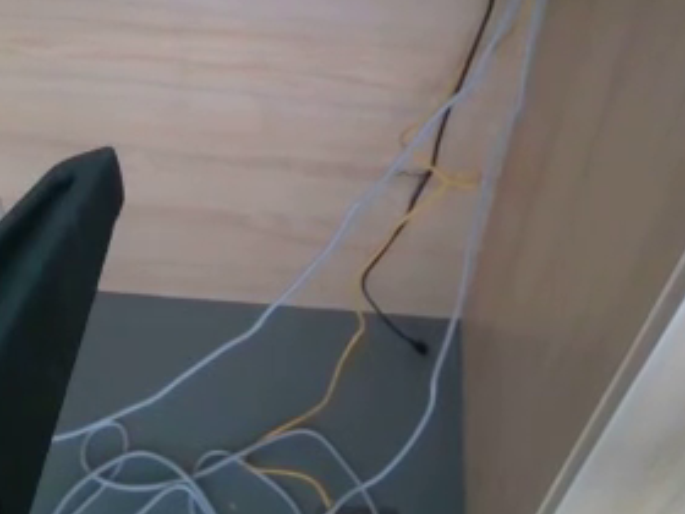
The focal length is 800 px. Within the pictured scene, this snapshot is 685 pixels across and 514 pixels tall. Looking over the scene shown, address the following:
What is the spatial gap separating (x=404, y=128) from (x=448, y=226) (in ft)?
0.597

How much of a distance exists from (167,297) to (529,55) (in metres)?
0.705

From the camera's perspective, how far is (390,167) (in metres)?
1.071

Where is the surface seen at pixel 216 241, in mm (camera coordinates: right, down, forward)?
(-185, -24, 1218)

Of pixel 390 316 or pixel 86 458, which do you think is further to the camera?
pixel 390 316

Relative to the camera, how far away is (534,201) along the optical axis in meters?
0.854

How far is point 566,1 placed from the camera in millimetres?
770

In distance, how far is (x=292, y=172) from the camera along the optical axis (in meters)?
1.102

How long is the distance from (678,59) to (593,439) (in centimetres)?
28.9

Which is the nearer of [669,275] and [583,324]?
[669,275]

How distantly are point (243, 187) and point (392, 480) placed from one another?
17.80 inches

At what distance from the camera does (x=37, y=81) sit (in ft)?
3.348

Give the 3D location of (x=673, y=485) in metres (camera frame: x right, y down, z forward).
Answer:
(0.264, 0.181, 0.656)

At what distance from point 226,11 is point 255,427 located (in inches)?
23.00

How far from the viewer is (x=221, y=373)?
1.234 m

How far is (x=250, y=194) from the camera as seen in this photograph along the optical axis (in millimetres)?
1139

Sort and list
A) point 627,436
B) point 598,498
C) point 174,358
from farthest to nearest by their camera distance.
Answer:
point 174,358, point 598,498, point 627,436

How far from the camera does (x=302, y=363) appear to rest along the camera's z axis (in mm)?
1248

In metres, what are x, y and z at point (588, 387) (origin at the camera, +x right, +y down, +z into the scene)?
(0.189, 0.100, 0.634)

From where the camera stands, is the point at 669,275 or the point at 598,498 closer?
the point at 669,275

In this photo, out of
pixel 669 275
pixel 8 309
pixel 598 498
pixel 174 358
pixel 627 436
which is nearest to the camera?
pixel 8 309

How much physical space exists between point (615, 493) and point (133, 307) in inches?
32.96

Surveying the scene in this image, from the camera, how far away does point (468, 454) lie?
1144 millimetres
